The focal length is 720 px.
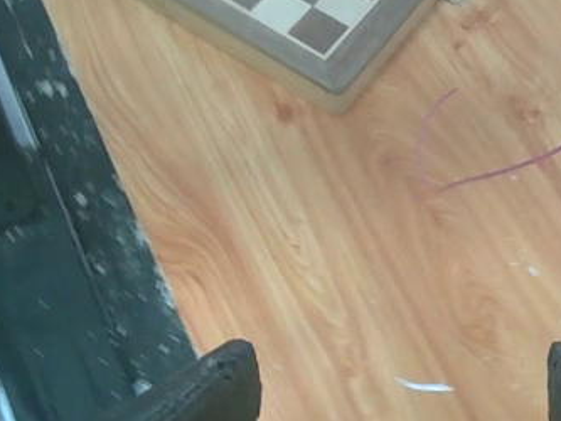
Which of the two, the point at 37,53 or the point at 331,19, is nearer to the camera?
the point at 331,19

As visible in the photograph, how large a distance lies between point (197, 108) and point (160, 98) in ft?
0.084

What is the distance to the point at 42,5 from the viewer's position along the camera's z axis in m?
0.566

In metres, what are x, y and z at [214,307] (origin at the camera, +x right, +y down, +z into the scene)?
(-0.037, 0.058, 0.444)

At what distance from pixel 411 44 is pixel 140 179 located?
21.6 cm

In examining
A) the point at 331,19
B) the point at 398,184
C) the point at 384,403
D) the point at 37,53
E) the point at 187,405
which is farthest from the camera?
the point at 37,53

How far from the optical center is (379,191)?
1.569 feet

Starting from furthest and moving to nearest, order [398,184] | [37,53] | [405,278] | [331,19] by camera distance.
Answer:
[37,53] > [331,19] > [398,184] > [405,278]

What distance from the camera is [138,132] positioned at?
50.3 centimetres

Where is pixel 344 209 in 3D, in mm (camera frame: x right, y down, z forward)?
(43, 0, 472)

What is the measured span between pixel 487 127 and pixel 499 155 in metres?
0.024

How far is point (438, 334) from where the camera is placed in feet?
1.411

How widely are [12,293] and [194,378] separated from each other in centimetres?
35.1

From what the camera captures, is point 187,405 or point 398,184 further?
point 398,184

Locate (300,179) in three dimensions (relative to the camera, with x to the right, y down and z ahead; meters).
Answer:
(0.015, -0.020, 0.484)

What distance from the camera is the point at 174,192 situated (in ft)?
1.579

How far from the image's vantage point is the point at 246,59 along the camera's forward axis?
523 millimetres

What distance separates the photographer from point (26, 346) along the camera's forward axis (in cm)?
43.3

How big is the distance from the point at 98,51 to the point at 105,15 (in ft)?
0.102

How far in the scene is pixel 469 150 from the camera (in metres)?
0.491

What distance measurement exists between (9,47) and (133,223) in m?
0.166

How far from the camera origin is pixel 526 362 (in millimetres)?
419

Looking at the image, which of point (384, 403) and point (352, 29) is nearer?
point (384, 403)
